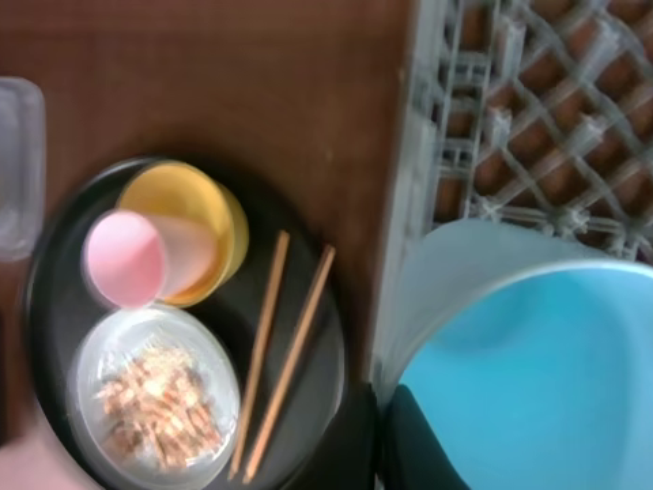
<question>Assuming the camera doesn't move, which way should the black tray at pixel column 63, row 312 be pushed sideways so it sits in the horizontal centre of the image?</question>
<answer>right</answer>
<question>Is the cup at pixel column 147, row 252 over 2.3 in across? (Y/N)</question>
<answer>Y</answer>
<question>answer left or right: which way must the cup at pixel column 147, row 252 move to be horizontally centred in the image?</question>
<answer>right</answer>
